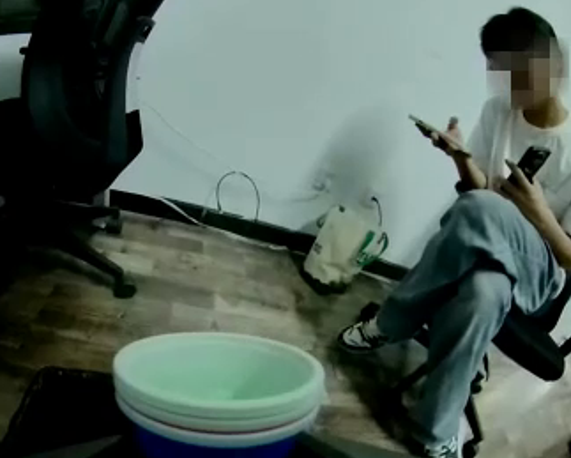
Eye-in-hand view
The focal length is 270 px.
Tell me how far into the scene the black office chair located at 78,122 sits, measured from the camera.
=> 411mm.
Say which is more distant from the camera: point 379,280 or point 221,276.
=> Point 379,280.
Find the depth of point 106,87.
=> 455mm.
